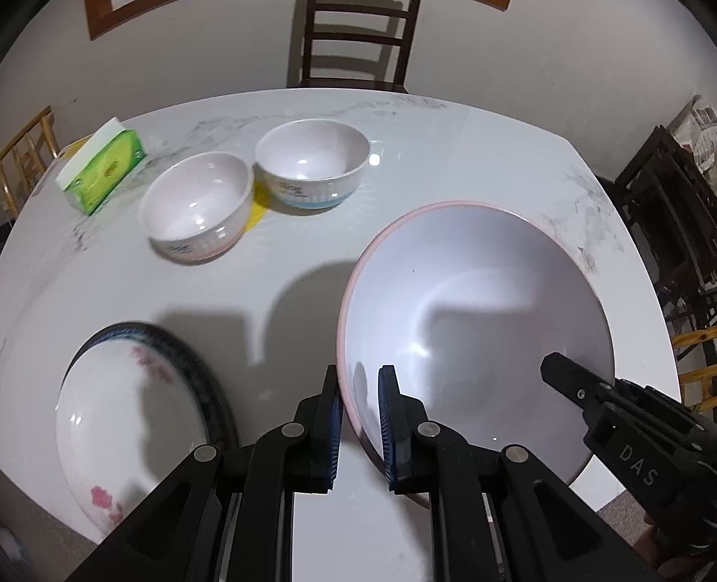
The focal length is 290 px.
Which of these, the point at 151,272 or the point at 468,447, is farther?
the point at 151,272

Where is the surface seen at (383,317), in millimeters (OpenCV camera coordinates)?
(13, 14, 151)

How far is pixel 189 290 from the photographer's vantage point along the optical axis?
238 millimetres

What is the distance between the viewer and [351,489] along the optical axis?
0.585 ft

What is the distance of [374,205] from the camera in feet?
1.003

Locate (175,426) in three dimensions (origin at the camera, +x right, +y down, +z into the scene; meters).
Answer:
(-0.144, 0.105, 0.176)

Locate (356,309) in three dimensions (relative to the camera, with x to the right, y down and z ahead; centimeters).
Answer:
(-0.1, 0.7, 11.8)

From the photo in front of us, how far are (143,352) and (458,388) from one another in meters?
0.230

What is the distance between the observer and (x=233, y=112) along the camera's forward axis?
1.272 ft

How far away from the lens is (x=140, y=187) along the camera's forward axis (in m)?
0.296

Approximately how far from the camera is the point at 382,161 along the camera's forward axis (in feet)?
1.131

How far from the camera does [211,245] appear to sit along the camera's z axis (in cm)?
21.9

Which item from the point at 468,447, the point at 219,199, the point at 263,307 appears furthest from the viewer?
the point at 219,199

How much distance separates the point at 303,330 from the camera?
23.3 centimetres

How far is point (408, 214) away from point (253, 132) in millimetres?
350

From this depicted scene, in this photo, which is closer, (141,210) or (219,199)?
(141,210)

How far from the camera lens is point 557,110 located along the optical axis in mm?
956

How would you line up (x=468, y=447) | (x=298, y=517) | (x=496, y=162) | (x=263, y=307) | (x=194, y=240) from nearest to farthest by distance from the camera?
1. (x=468, y=447)
2. (x=298, y=517)
3. (x=194, y=240)
4. (x=263, y=307)
5. (x=496, y=162)

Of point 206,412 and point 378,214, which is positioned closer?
point 206,412

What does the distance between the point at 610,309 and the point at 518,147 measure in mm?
327

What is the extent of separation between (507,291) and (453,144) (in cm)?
32.1

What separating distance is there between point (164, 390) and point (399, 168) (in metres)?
0.348

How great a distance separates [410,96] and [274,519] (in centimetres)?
60.7
